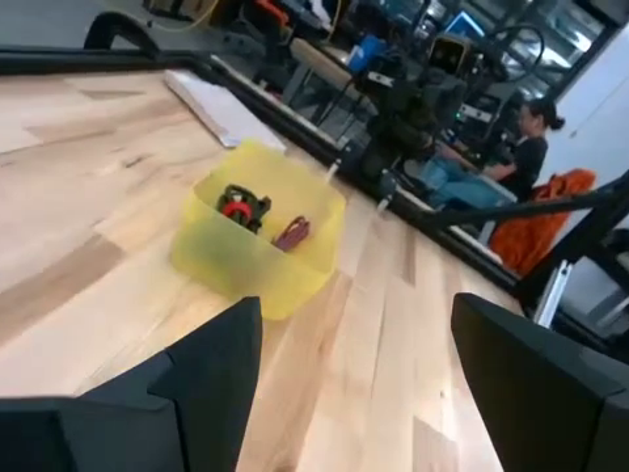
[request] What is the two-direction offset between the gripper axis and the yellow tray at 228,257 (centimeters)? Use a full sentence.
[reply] The in-plane displacement from the gripper axis to the yellow tray at 228,257 amounts to 8.0 centimeters left and 6.8 centimeters down.
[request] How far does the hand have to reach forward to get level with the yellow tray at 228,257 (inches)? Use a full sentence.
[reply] The fingertips would draw even with the yellow tray at 228,257 after a forward move of 8.0 inches.
